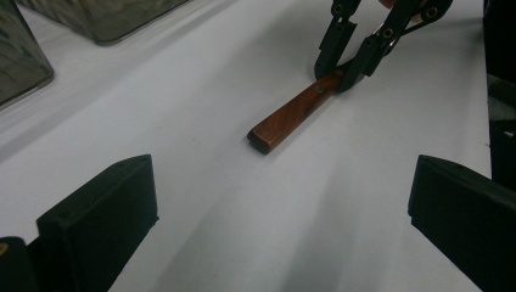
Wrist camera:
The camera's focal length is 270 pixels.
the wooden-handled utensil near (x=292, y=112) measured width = 1.5 cm
